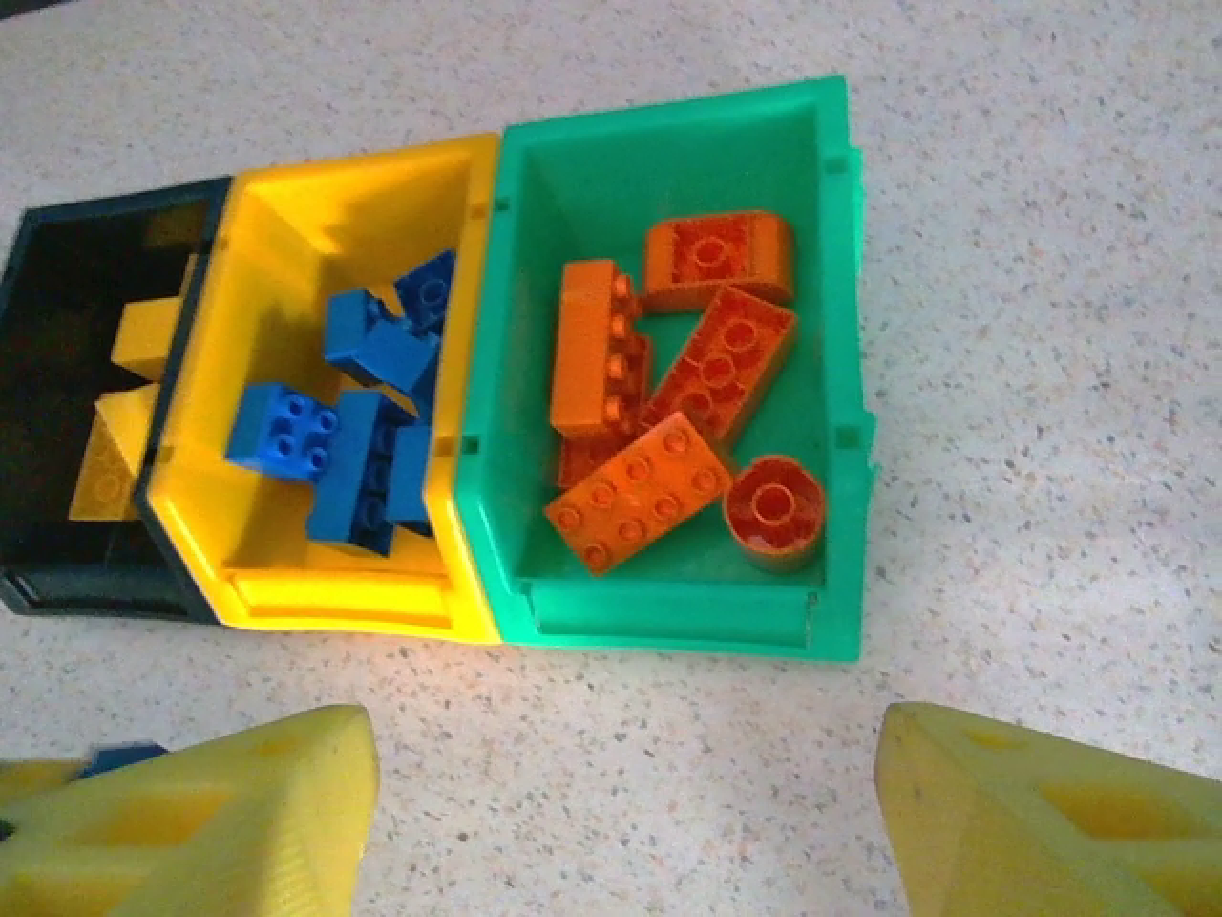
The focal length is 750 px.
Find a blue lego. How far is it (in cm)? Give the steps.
Pixel: (281, 430)
Opposite edges: (270, 474), (297, 392)
Span in the image = √((297 − 270)² + (474 − 392)²) = 86 px
Actual span ≈ 3.3 cm
Depth = focal length × actual span / span in the image = 750 × 3.3 / 86 = 28.8 cm
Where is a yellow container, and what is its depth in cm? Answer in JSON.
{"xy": [316, 230], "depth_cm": 32.1}
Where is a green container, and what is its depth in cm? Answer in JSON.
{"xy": [587, 182], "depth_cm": 28.0}
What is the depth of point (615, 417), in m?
0.262
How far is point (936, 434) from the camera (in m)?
0.271
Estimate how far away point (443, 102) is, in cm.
39.6
